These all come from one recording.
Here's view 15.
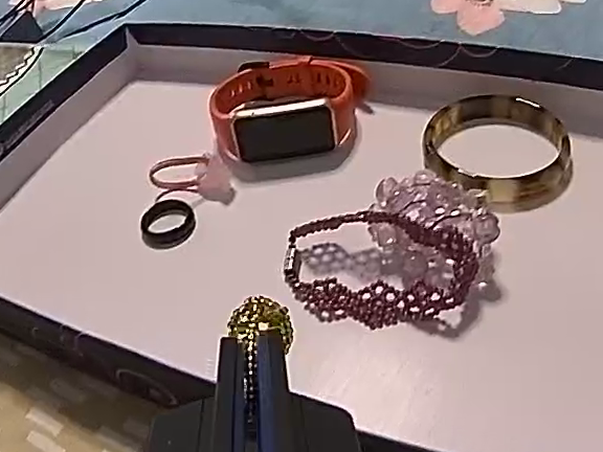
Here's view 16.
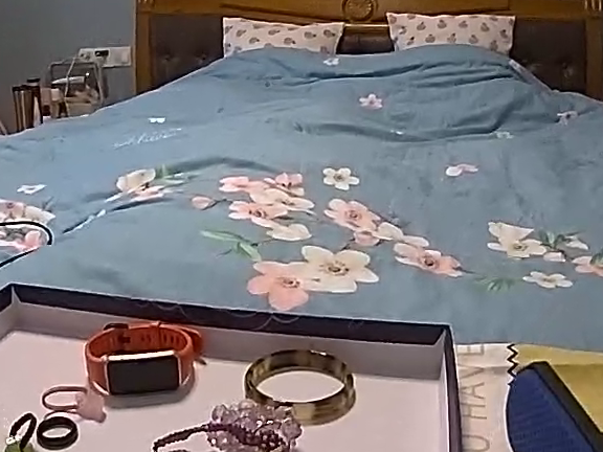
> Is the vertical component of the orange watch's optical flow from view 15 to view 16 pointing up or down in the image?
Down
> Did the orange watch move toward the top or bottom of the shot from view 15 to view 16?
Bottom
